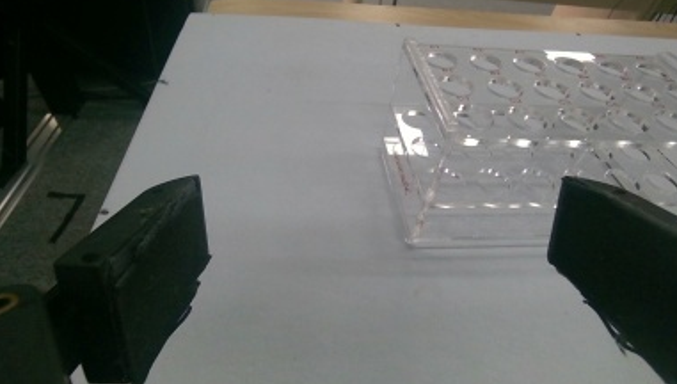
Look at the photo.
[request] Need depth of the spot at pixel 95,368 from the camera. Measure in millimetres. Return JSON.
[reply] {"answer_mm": 64}
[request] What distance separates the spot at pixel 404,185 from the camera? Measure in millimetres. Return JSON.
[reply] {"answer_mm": 205}
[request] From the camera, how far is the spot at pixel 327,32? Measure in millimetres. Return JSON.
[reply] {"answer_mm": 358}
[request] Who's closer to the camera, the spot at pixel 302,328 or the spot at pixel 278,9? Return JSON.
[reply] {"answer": "spot at pixel 302,328"}
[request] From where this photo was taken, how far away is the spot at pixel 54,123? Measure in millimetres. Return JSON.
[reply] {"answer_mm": 1257}
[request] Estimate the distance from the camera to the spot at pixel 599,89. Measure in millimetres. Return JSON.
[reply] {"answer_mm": 189}
